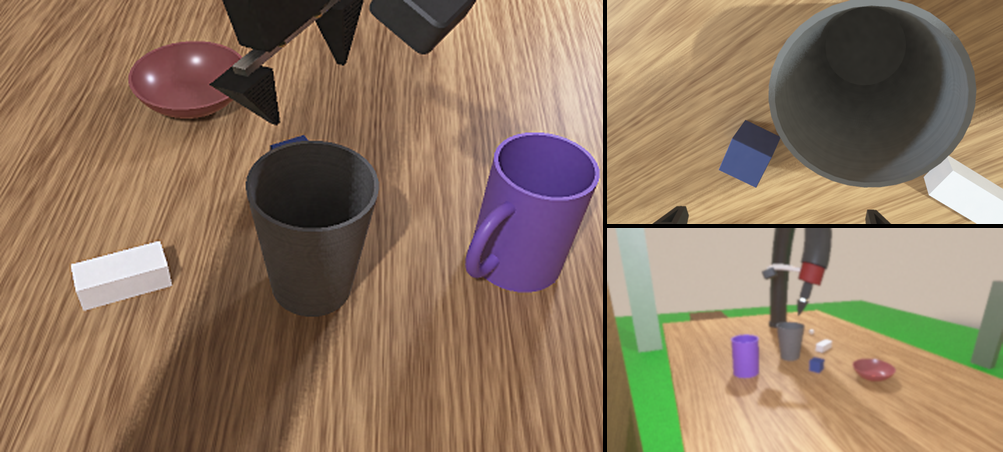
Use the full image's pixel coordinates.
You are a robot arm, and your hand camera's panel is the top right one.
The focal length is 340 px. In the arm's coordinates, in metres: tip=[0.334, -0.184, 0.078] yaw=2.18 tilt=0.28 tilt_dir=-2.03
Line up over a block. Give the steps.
Block: at (965, 191)
Going straight down, the gripper lands at: (796, 152)
Offset right in the image ~ 0.114 m
Offset up in the image ~ -0.071 m
Image right, in the arm's axes = (cos(yaw), sin(yaw)) = (cos(2.18), sin(2.18)) = (-0.572, 0.820)
Image up, in the arm's axes = (-sin(yaw), cos(yaw)) = (-0.820, -0.572)
Move = offset right * image right + offset up * image up = 0.114 * (-0.572, 0.820) + (-0.071) * (-0.820, -0.572) = (-0.007, 0.134) m
Target = tip + move = (0.334, -0.184) + (-0.007, 0.134) = (0.327, -0.050) m
Length of the move = sqrt((-0.007)**2 + 0.134**2) = 0.134 m
Lined up before moving (within 0.02 m)? 0.134 >= 0.02, so no
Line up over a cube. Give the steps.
Cube: at (749, 153)
Going straight down, the gripper lands at: (796, 152)
Offset right in the image ~ -0.049 m
Offset up in the image ~ -0.050 m
Image right, in the arm's axes = (cos(yaw), sin(yaw)) = (cos(2.18), sin(2.18)) = (-0.572, 0.820)
Image up, in the arm's axes = (-sin(yaw), cos(yaw)) = (-0.820, -0.572)
Move = offset right * image right + offset up * image up = -0.049 * (-0.572, 0.820) + (-0.050) * (-0.820, -0.572) = (0.069, -0.012) m
Target = tip + move = (0.334, -0.184) + (0.069, -0.012) = (0.403, -0.196) m
Length of the move = sqrt(0.069**2 + (-0.012)**2) = 0.070 m
Lined up before moving (within 0.02 m)? 0.070 >= 0.02, so no
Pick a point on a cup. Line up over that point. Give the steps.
Cup: at (872, 93)
Going straight down, the gripper lands at: (796, 152)
Offset right in the image ~ 0.038 m
Offset up in the image ~ -0.001 m
Image right, in the arm's axes = (cos(yaw), sin(yaw)) = (cos(2.18), sin(2.18)) = (-0.572, 0.820)
Image up, in the arm's axes = (-sin(yaw), cos(yaw)) = (-0.820, -0.572)
Move = offset right * image right + offset up * image up = 0.038 * (-0.572, 0.820) + (-0.001) * (-0.820, -0.572) = (-0.021, 0.032) m
Target = tip + move = (0.334, -0.184) + (-0.021, 0.032) = (0.313, -0.152) m
Length of the move = sqrt((-0.021)**2 + 0.032**2) = 0.038 m
Lined up before moving (within 0.02 m)? 0.038 >= 0.02, so no
